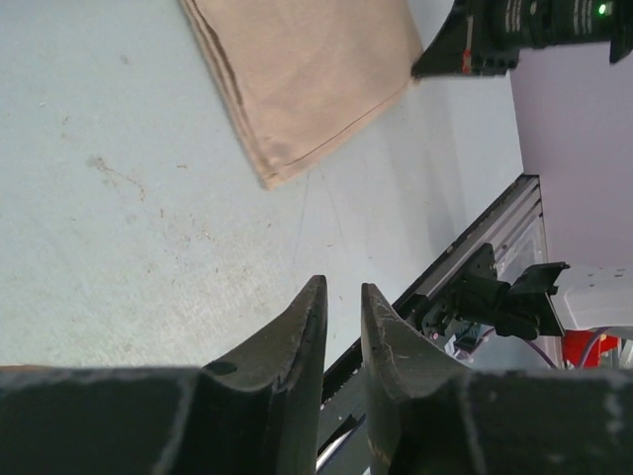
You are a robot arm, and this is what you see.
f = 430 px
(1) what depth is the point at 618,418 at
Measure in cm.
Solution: Around 3.0 centimeters.
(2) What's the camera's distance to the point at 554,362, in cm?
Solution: About 90.0 centimeters from the camera.
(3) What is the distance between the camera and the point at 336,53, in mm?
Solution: Around 403 millimeters.
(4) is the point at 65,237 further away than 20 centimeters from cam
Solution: yes
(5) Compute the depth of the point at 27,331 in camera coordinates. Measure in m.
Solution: I'd say 0.267 meters.
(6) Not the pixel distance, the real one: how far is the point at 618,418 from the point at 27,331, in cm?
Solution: 31.1 centimeters or so.
